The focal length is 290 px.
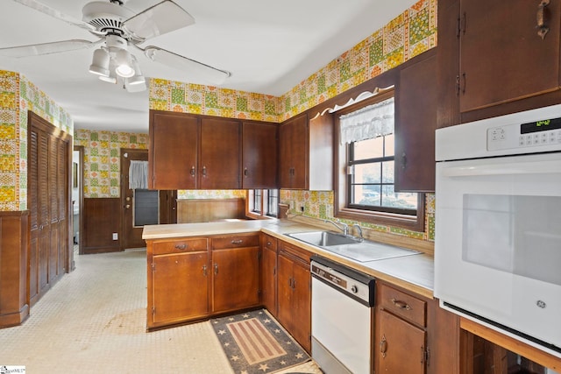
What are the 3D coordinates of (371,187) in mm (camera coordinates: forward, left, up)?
(2568, -802, -8)

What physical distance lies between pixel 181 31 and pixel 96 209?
4736 millimetres

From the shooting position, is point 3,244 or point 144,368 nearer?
point 144,368

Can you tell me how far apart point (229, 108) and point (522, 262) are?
10.2ft

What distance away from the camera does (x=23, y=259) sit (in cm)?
292

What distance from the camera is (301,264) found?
2277 mm

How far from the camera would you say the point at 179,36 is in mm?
2168

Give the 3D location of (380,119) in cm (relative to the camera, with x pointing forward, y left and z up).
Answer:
(230, -80, 54)

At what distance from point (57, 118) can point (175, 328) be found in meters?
3.31

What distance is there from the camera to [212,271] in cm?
282

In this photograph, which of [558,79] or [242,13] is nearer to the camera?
[558,79]

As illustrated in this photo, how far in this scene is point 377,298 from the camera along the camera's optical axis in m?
1.54

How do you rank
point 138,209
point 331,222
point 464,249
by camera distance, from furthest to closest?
point 138,209 → point 331,222 → point 464,249

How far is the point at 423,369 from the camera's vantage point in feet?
4.22

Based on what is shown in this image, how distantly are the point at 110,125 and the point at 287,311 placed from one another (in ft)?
15.2

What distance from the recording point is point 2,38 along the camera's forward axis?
7.11 ft

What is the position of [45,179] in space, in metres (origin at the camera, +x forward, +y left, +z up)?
(3.50, 2.84, 0.08)

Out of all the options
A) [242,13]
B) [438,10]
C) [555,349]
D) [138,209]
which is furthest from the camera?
[138,209]

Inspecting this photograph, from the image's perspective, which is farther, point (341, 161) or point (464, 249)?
point (341, 161)

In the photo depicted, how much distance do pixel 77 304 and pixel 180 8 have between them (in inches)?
134

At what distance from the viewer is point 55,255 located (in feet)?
12.9

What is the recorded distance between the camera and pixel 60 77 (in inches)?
117

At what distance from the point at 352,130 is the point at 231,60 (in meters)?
1.26
